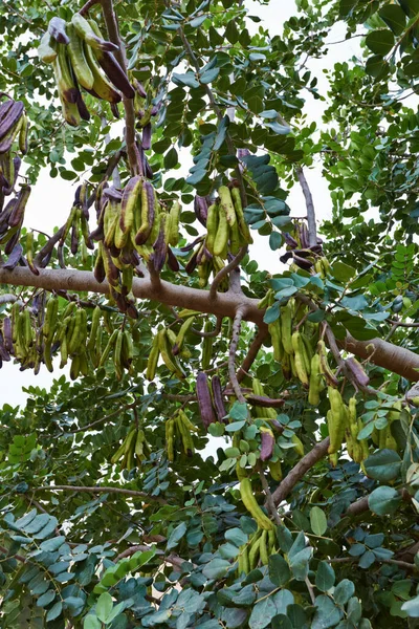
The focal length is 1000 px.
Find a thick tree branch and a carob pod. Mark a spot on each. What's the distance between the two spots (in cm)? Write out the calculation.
Thick tree branch: pixel (309, 208), depth ~ 276.7 cm
Carob pod: pixel (204, 399), depth ~ 233.4 cm
Offset across the image ~ 57.4 cm
Depth offset = 276.7 - 233.4 = 43.3 cm
Distance = sqrt(offset across the image**2 + depth offset**2) = sqrt(57.4**2 + 43.3**2) = 71.9 cm
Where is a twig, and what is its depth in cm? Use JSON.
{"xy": [217, 113], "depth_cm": 216.1}
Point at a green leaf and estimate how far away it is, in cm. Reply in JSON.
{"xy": [383, 465], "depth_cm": 173.8}
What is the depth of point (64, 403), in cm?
329.7
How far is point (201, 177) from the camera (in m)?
2.132
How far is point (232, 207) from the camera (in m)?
2.150
